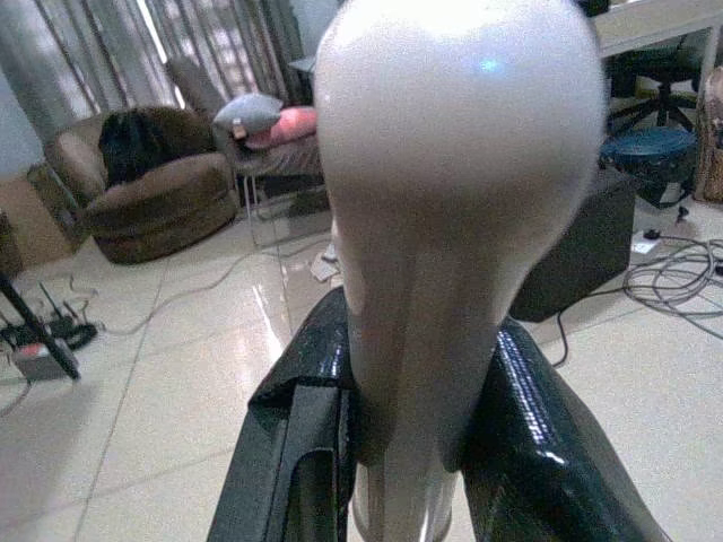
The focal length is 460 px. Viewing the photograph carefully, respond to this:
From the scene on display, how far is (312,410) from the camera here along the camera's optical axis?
0.06 meters

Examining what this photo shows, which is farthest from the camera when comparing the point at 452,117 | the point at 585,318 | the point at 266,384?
the point at 585,318

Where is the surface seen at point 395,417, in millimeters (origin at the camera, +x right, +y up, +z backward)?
(4, -20, -65)

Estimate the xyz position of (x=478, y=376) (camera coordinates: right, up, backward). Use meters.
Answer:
(0.015, -0.014, -0.062)

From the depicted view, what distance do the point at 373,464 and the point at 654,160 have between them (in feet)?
4.74

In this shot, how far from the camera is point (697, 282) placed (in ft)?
3.81

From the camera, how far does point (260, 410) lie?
6.8 cm

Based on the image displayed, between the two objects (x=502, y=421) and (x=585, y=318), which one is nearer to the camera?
(x=502, y=421)

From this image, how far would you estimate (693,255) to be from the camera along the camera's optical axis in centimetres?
124.8

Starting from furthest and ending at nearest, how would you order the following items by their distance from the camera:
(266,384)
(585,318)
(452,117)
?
(585,318), (266,384), (452,117)

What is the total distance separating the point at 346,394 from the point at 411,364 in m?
0.01

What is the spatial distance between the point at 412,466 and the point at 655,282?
53.31 inches

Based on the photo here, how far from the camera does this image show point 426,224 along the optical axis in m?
0.06

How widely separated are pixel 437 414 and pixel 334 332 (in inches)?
0.81

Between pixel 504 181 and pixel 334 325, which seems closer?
pixel 504 181

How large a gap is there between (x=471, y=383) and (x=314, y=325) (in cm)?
3.2

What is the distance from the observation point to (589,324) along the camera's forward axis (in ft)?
3.70

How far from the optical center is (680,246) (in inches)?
50.76

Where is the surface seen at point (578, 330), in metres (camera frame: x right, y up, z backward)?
(0.525, -0.141, -1.119)

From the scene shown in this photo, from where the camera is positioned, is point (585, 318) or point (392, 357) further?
point (585, 318)

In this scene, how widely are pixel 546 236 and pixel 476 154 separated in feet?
0.06

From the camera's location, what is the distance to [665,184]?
1263 mm

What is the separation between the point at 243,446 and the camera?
2.63 inches
